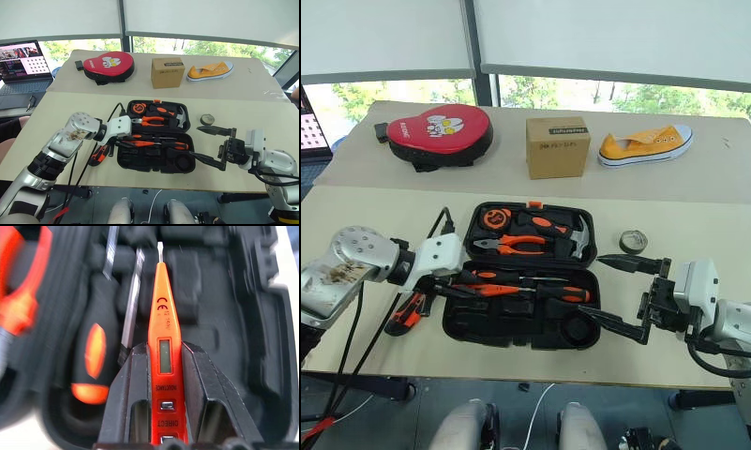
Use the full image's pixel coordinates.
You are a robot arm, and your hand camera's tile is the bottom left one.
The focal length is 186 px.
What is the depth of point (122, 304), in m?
0.124
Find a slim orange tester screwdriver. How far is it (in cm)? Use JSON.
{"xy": [161, 334], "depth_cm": 9.4}
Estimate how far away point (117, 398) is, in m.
0.060
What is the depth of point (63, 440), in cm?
9.2
